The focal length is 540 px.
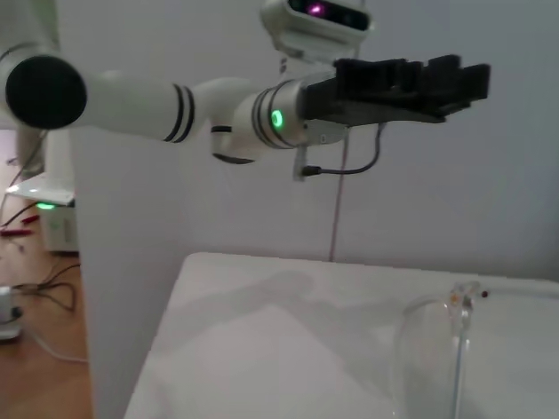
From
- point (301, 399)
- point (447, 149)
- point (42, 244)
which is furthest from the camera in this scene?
point (42, 244)

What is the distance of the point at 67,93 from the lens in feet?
1.32

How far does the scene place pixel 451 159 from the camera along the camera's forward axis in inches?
30.37

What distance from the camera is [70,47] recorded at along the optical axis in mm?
649

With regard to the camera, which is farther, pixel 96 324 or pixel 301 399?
pixel 96 324

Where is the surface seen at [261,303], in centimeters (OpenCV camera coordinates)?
(-2.3, 12.1, 69.5)

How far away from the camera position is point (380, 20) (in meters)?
0.68

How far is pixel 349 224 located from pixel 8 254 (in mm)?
1428

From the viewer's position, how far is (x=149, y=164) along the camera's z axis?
72.0 cm

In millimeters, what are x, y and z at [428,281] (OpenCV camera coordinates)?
(222, 108, 800)

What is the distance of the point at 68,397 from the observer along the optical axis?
4.168 ft

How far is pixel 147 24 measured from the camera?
65.3 cm

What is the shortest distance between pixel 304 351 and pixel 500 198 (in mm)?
403

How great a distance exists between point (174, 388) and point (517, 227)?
22.75 inches

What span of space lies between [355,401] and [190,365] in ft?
0.57

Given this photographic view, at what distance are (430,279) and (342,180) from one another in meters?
0.20

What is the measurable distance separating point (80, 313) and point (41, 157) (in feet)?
2.14

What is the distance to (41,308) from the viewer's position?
1575mm

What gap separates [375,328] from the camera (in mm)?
674

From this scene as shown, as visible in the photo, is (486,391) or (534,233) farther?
(534,233)

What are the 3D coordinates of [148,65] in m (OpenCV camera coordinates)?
(-0.162, -0.179, 0.672)

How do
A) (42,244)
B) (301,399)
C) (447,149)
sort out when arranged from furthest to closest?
(42,244), (447,149), (301,399)

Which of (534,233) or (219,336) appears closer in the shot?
(219,336)
